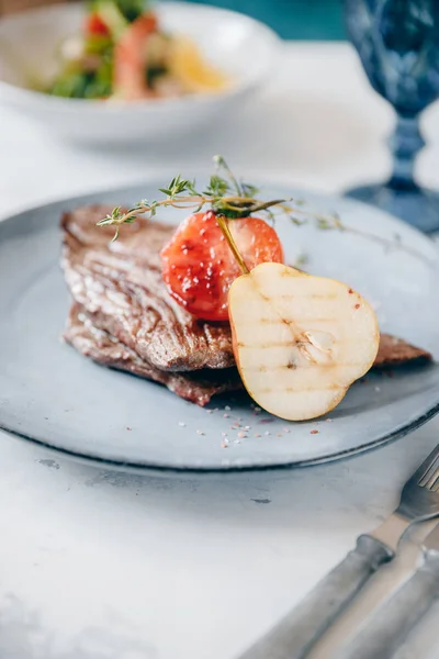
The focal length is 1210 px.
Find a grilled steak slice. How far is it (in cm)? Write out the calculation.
Location: (150, 304)
Edges: (62, 261), (427, 360)
Apparent span = sqrt((427 - 62)^2 + (360 - 261)^2) = 378 px
Physical span ≈ 18.3 cm
Depth = focal length * physical span / apparent span = 1210 * 18.3 / 378 = 58.6 cm
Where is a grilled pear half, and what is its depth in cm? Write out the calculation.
Location: (300, 339)
Edges: (249, 272), (342, 398)
Apparent span = sqrt((342 - 249)^2 + (398 - 272)^2) = 157 px
Physical span ≈ 6.8 cm
Depth = focal length * physical span / apparent span = 1210 * 6.8 / 157 = 52.4 cm
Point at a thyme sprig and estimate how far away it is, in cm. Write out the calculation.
Location: (239, 205)
Edges: (114, 209), (424, 258)
Apparent span = sqrt((424 - 114)^2 + (258 - 209)^2) = 314 px
Physical span ≈ 14.8 cm
Depth = focal length * physical span / apparent span = 1210 * 14.8 / 314 = 57.0 cm
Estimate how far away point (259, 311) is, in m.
0.526
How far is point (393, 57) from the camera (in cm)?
74.0
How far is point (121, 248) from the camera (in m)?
0.634
